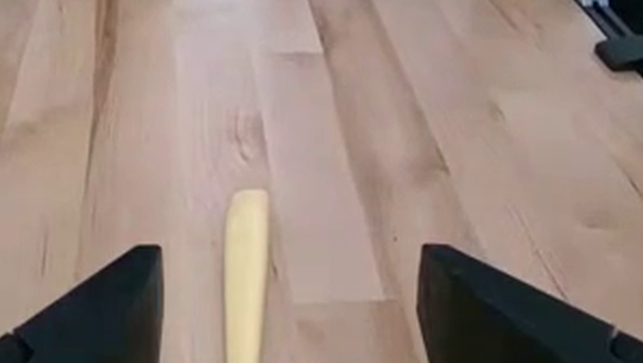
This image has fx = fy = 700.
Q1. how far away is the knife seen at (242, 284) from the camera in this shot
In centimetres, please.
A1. 29.3

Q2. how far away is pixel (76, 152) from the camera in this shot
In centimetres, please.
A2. 34.3

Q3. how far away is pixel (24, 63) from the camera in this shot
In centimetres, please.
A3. 39.1

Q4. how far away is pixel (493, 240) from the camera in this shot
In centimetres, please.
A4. 33.3

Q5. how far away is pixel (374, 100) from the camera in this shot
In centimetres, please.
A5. 40.1

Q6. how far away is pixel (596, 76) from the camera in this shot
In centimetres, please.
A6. 44.3

